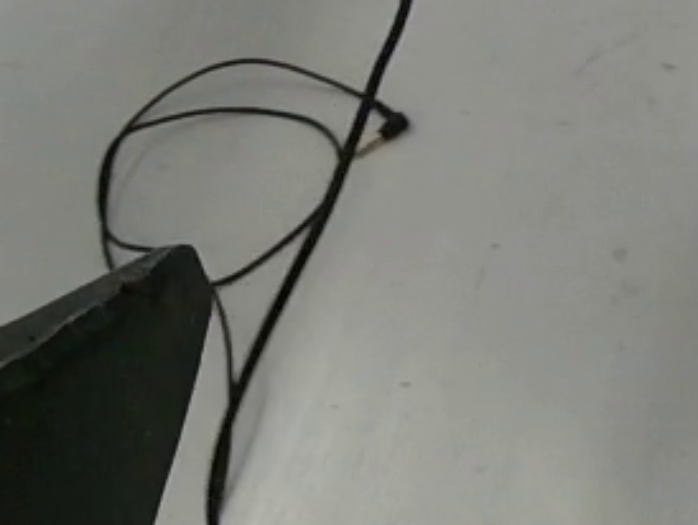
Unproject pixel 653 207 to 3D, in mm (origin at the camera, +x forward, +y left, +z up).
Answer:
(375, -117, 21)

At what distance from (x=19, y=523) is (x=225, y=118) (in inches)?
14.72

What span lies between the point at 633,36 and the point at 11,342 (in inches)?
14.68

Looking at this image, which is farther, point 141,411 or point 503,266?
point 503,266

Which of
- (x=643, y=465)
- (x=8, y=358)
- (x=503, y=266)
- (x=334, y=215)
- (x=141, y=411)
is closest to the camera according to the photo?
(x=8, y=358)

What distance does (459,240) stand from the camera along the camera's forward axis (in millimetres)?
392

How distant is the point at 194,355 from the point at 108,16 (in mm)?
418

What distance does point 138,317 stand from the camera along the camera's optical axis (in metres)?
0.134

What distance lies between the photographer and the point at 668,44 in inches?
16.61

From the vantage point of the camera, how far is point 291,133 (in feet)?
1.480

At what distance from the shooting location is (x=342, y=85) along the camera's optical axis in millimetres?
456

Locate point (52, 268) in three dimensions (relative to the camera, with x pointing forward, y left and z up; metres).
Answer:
(0.441, 0.121, -0.001)

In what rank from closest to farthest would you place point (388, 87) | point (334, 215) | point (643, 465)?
point (643, 465)
point (334, 215)
point (388, 87)

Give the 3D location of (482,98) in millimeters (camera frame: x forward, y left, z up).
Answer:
(434, -59, 72)

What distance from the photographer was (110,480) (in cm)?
12.7

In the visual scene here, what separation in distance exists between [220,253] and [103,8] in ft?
0.634

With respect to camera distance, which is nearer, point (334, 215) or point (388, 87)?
point (334, 215)

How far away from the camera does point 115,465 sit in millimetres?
128

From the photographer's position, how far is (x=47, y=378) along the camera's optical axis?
0.110m

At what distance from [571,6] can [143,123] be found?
0.676ft

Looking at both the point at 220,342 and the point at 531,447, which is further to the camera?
the point at 220,342

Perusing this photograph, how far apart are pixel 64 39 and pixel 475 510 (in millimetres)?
337

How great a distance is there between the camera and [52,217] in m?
0.459
